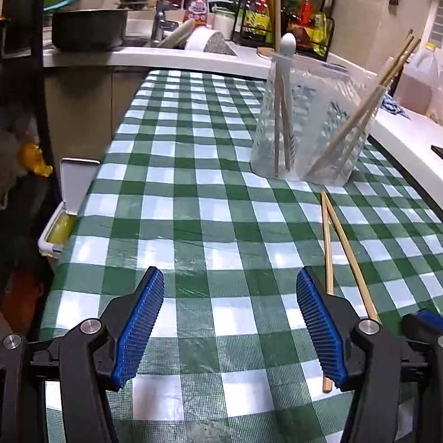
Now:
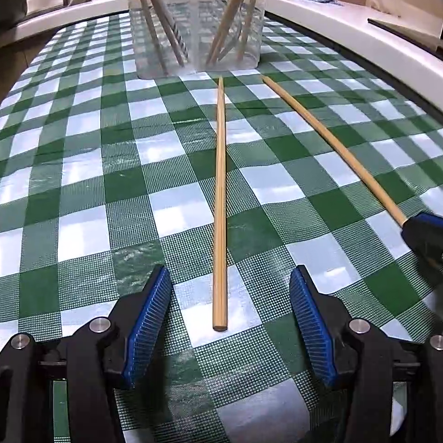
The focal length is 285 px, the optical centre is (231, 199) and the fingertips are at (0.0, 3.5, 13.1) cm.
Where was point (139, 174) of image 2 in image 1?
[272, 276]
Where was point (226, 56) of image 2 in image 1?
[324, 171]
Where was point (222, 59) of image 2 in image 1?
[321, 172]
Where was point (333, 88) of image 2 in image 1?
[399, 219]
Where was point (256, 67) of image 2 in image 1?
[343, 185]
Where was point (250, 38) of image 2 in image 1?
[347, 162]
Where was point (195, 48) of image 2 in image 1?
[302, 159]
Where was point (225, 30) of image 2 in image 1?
[330, 151]
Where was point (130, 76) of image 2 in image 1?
[244, 166]
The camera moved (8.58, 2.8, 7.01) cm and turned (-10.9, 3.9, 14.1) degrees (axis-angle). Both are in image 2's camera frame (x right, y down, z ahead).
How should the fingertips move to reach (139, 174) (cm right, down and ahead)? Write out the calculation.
Same point in image 1: (272, 276)
Lens distortion: small
Without the rotation = (272, 276) rotated by (10.9, -3.9, -14.1) degrees = (262, 211)
Shift in x = 262 - 139 = 123 px
Pixels from centre = 262 - 231 = 31 px
Depth = (focal length · move right - pixels from centre · move ahead) / shift = (285 · 8.58 - 31 · 7.01) / 123 = (2445.3 - 217.31) / 123 = 2227.99 / 123 = 18.1 cm
Right of the camera ≈ -6.1 cm
Down from the camera ≈ -1.6 cm
Offset = (right, down, depth) - fingertips = (-6.1, -1.6, 18.1) - (0.0, 3.5, 13.1) = (-6.1, -5.1, 5.0) cm
Would closing now pinch that exact spot? no
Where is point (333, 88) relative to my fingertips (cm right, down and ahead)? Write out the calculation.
Same point in image 1: (399, 219)
Lens distortion: too large to triangulate
Estimated depth ≈ 27.6 cm
Right of the camera ≈ 11.0 cm
Down from the camera ≈ -12.0 cm
Offset = (right, down, depth) - fingertips = (11.0, -12.0, 27.6) - (0.0, 3.5, 13.1) = (11.0, -15.5, 14.5) cm
Would closing now pinch that exact spot? no
